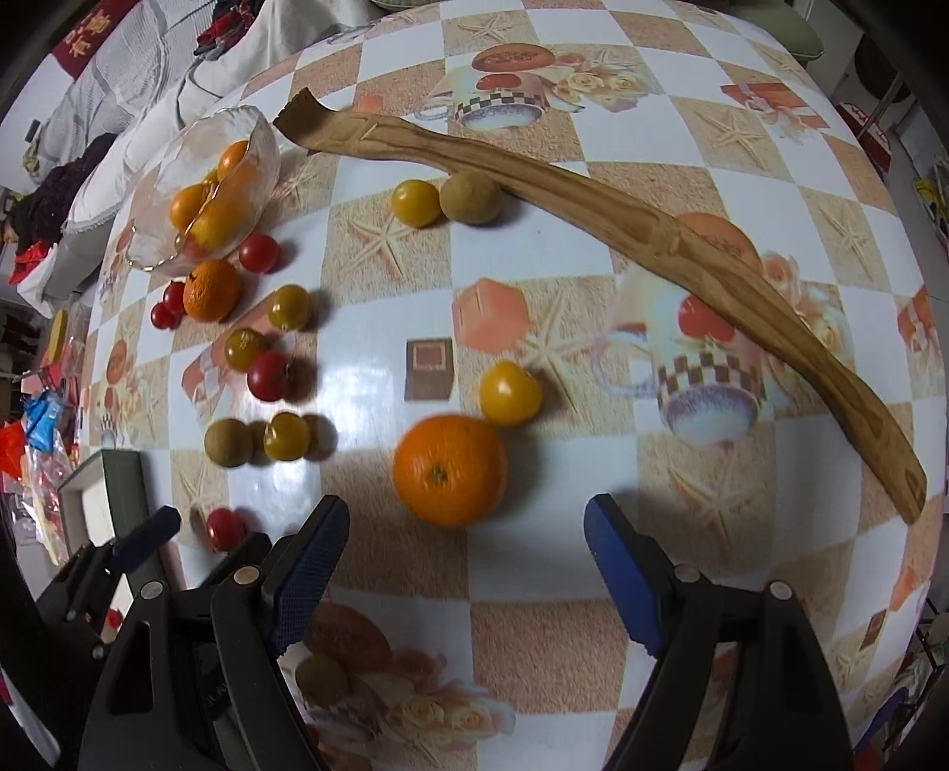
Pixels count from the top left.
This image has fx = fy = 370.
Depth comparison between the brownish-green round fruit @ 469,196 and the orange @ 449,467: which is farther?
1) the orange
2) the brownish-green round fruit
2

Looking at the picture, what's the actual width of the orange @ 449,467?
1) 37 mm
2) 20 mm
1

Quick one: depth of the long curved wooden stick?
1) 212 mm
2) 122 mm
2

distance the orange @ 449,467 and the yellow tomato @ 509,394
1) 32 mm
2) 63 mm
1

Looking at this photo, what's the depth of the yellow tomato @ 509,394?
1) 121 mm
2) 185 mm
1

